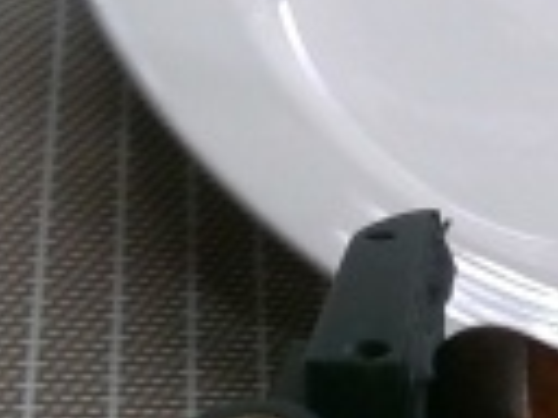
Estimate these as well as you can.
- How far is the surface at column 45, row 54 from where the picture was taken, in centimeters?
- Roughly 20.3 centimeters from the viewpoint.
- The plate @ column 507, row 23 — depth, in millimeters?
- Estimated at 241 millimeters.
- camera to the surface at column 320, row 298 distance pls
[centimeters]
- It's 18.9 centimeters away.
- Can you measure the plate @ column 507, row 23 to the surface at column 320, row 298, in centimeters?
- They're about 9.7 centimeters apart.
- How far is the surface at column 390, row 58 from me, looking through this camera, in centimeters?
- Maybe 22.3 centimeters.
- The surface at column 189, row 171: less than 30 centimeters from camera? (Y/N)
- Y
